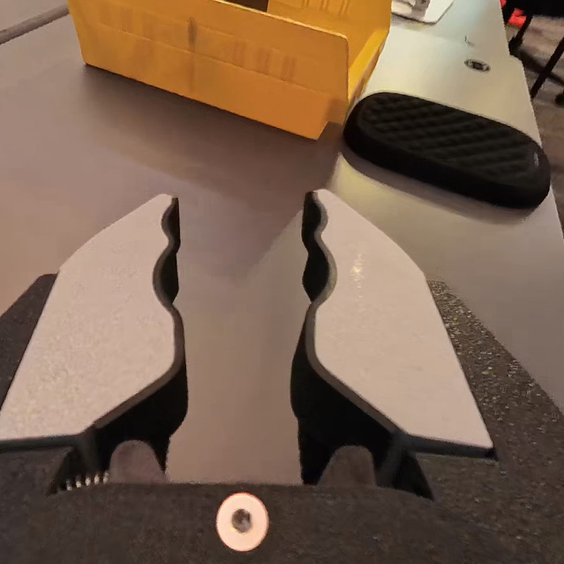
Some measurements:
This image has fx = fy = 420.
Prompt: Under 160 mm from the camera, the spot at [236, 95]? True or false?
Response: False

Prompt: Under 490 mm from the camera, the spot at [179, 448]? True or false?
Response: True

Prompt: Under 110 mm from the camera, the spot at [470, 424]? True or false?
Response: True

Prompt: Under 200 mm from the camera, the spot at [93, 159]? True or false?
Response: False

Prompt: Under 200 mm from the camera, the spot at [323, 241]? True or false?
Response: True

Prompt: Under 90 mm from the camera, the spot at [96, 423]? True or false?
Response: True

